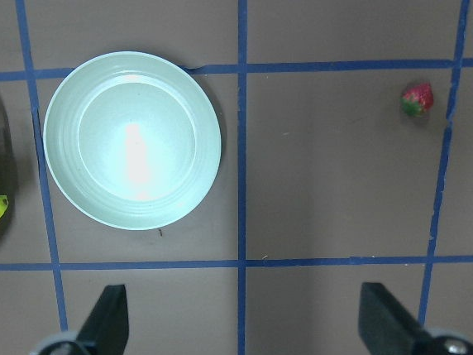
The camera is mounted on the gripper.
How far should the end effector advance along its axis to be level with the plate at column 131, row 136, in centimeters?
29.8

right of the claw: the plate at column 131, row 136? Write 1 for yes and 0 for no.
0

